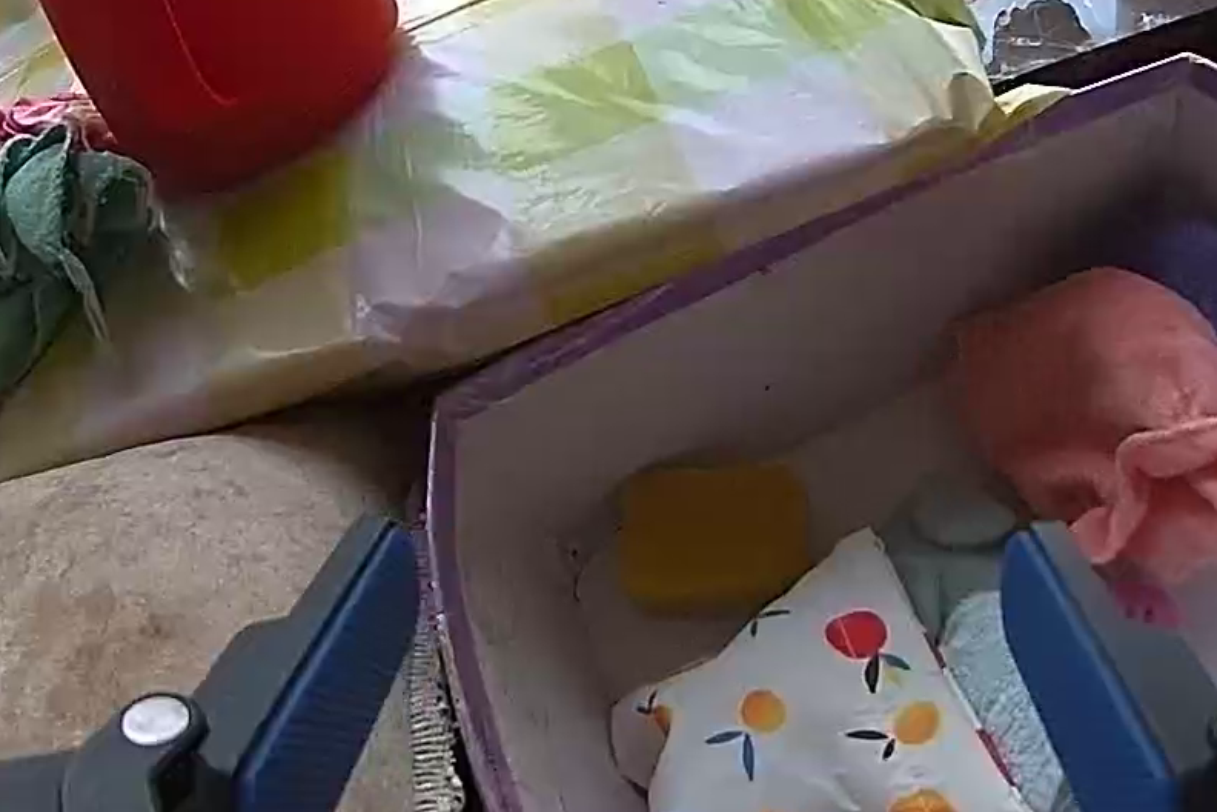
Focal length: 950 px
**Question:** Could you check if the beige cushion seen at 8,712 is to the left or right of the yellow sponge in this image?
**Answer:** left

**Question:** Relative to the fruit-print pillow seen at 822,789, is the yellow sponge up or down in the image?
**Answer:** up

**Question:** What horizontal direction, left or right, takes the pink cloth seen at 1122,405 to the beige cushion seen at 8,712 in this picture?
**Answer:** left

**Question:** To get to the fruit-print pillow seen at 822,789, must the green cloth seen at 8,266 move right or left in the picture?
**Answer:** right

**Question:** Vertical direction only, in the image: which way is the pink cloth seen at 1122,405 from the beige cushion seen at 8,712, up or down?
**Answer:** up

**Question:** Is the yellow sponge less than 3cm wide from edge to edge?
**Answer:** no

